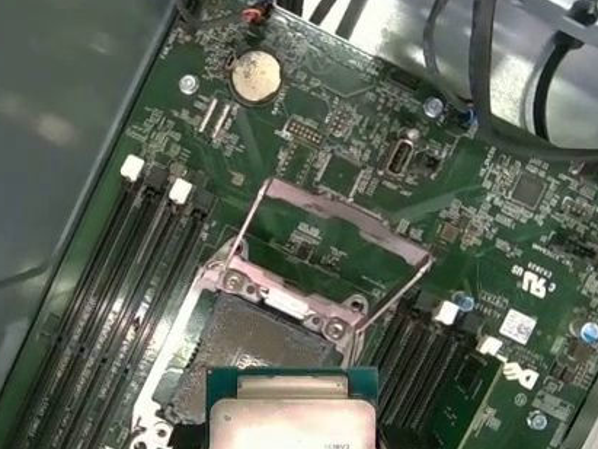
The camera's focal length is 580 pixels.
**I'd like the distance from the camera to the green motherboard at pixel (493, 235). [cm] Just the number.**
25.0

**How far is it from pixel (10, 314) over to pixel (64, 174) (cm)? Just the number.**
6.0

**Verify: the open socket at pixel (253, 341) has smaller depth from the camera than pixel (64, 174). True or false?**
False

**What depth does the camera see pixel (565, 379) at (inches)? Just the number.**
10.0

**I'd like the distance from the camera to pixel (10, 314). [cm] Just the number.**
21.2

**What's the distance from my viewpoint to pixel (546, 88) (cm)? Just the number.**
25.0

